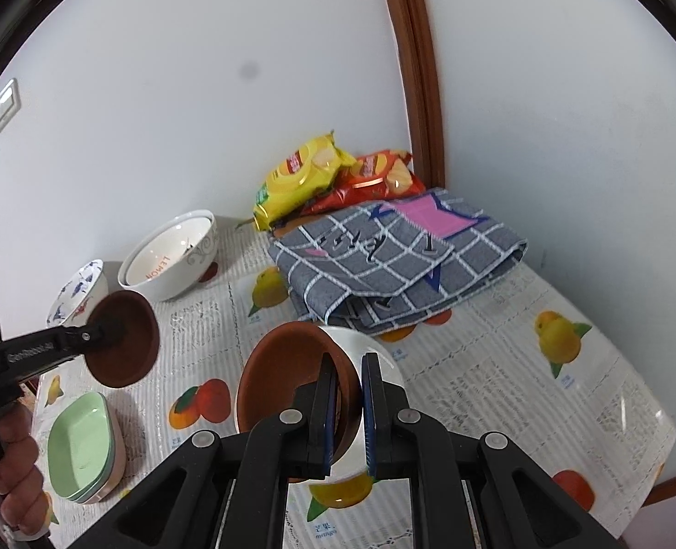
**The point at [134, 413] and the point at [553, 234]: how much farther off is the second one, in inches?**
4 in

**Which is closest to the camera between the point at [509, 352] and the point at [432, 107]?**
the point at [509, 352]

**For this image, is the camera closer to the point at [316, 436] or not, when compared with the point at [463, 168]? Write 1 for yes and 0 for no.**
1

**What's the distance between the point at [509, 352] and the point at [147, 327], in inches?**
12 in

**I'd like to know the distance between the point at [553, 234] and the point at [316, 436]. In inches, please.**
18 in

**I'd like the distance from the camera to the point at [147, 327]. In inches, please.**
6 in

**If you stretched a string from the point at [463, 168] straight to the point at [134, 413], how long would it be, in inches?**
27 in

